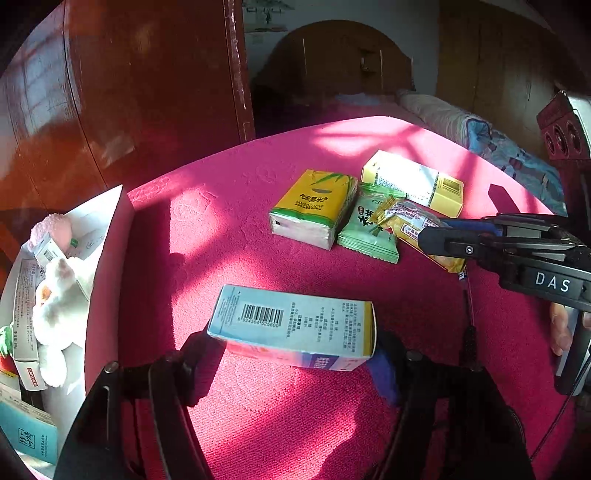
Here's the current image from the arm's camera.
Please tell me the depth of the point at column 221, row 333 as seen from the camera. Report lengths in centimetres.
Roughly 8.3 centimetres from the viewpoint.
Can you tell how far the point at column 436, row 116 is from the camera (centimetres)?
That's 100.5 centimetres.
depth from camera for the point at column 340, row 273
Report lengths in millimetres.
That's 163 millimetres.
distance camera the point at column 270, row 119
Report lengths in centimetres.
113.1 centimetres, roughly.
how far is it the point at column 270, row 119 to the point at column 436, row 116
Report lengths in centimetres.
About 101.2 centimetres, straight-line.
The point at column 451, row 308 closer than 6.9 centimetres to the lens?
no
